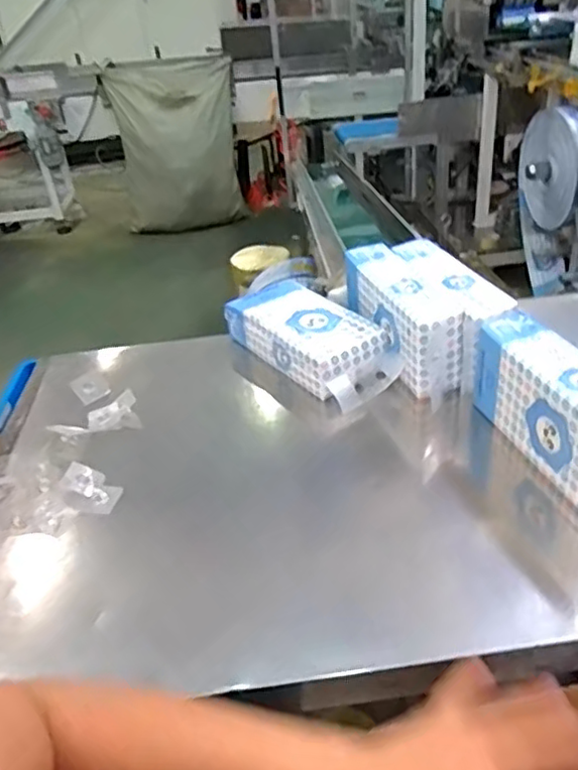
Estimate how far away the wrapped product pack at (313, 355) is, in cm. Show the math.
Endpoints: (228, 302), (385, 390)
Actual size ≈ 35.0 cm
Size in the image = √((385 - 228)² + (390 - 302)²) = 180 px
Focal length ≈ 630 px
Distance = focal length · actual size / size in the image = 630 · 35.0 / 180 = 122.5 cm
